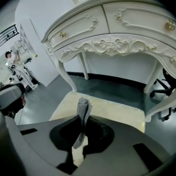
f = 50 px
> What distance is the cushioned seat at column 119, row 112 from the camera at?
13.7 centimeters.
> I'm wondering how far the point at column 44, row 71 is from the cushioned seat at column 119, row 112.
161.5 centimeters.
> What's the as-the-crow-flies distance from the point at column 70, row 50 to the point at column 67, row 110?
29.8 centimeters.
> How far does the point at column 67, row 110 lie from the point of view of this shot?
18.1 centimeters.
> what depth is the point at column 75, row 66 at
94.3 centimeters.
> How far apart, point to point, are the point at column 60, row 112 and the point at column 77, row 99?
9.1 centimeters.
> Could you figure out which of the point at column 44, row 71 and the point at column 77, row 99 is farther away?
The point at column 44, row 71.
